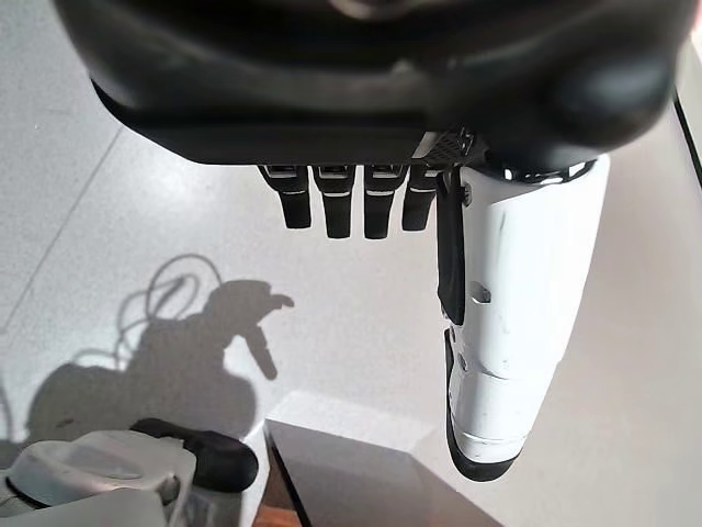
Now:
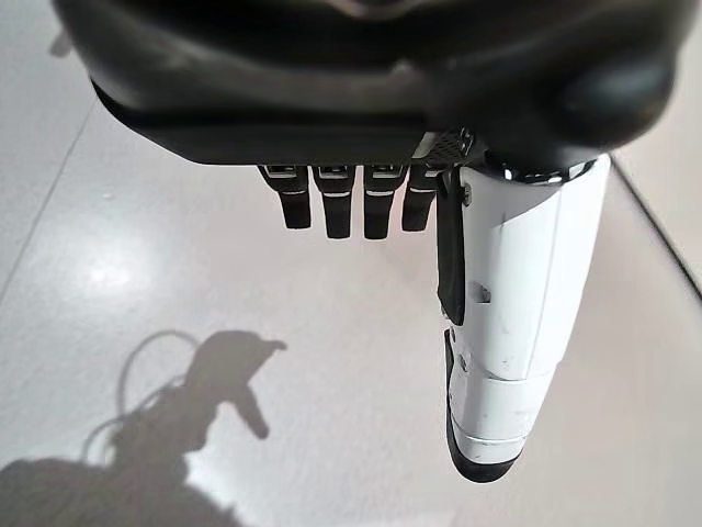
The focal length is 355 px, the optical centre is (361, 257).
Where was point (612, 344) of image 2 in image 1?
[631, 342]
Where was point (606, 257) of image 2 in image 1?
[655, 261]
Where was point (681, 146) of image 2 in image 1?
out of view
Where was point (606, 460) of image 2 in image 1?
[587, 437]
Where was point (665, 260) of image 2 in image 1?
out of view
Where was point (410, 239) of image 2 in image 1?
hidden
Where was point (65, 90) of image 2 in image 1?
out of view
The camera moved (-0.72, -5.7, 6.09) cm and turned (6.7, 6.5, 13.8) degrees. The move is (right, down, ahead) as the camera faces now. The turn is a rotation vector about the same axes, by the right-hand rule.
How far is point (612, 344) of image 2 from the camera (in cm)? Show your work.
Same point in image 1: (631, 342)
Lens distortion: small
Without the rotation = (631, 342) rotated by (-6.7, -6.5, -13.8) degrees = (594, 319)
Disparity in y = 319 - 344 = -25 px
Pixels from centre = 319 - 257 = 62 px
Depth = (focal length × move down - pixels from centre × move ahead) / disparity = (355 × (-5.7) - 62 × 6.09) / (-25) = (-2023.5 - 377.58) / (-25) = -2401.08 / (-25) = 96.0 cm
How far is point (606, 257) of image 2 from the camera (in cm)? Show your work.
Same point in image 1: (655, 261)
Lens distortion: small
Without the rotation = (655, 261) rotated by (-6.7, -6.5, -13.8) degrees = (590, 240)
Disparity in y = 240 - 257 = -17 px
Pixels from centre = 240 - 257 = -17 px
Depth = (focal length × move down - pixels from centre × move ahead) / disparity = (355 × (-5.7) - (-17) × 6.09) / (-17) = (-2023.5 - (-103.53)) / (-17) = -1919.97 / (-17) = 112.9 cm
